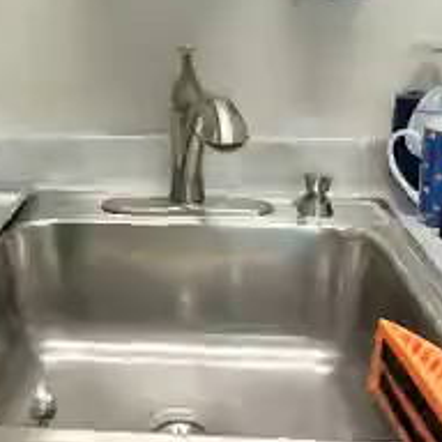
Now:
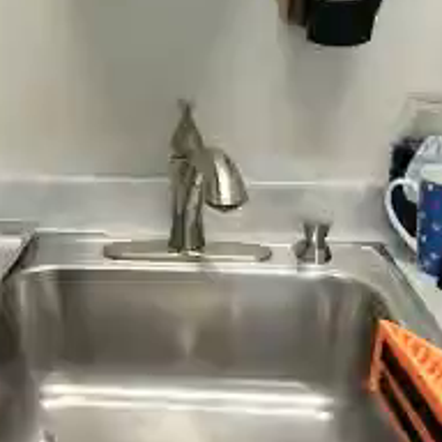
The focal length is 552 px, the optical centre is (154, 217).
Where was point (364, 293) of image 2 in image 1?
[366, 247]
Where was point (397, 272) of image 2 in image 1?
[399, 225]
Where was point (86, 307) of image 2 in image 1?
[84, 262]
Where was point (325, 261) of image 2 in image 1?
[327, 215]
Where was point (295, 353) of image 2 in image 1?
[295, 309]
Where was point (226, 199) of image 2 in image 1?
[228, 137]
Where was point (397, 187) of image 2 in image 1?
[399, 138]
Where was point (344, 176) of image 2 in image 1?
[345, 128]
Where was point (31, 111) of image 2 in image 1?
[29, 66]
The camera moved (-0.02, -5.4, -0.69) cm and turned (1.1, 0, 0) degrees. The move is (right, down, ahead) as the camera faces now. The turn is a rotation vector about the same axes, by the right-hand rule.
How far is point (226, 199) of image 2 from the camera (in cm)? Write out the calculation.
Same point in image 1: (228, 137)
Lens distortion: small
With the camera's turn undone = (228, 137) rotated by (-1.1, 0, 0) degrees = (228, 148)
Shift in y = 148 - 199 = -51 px
Pixels from centre = 148 - 217 = -69 px
Depth = (focal length * move down - pixels from centre * move ahead) / shift = (552 * (-5.4) - (-69) * (-0.69)) / (-51) = (-2980.8 - 47.61) / (-51) = -3028.41 / (-51) = 59.4 cm
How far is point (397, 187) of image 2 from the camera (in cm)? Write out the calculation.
Same point in image 1: (399, 138)
Lens distortion: small
With the camera's turn undone = (399, 138) rotated by (-1.1, 0, 0) degrees = (398, 149)
Shift in y = 149 - 187 = -38 px
Pixels from centre = 149 - 217 = -68 px
Depth = (focal length * move down - pixels from centre * move ahead) / shift = (552 * (-5.4) - (-68) * (-0.69)) / (-38) = (-2980.8 - 46.92) / (-38) = -3027.72 / (-38) = 79.7 cm
